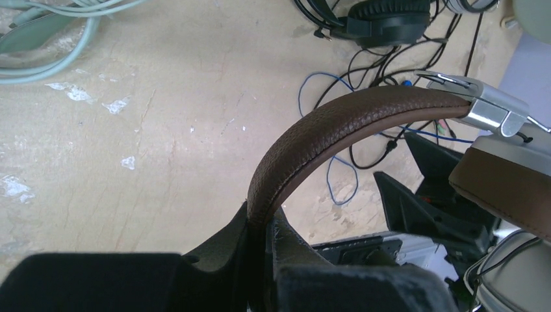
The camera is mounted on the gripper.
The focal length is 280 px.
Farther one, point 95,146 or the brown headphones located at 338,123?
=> point 95,146
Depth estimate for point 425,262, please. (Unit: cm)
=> 82.7 cm
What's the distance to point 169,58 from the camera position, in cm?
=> 31.4 cm
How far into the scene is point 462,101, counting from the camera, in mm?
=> 106 mm
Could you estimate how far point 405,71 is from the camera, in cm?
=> 48.9 cm
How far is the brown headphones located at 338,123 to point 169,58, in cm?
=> 27.9 cm
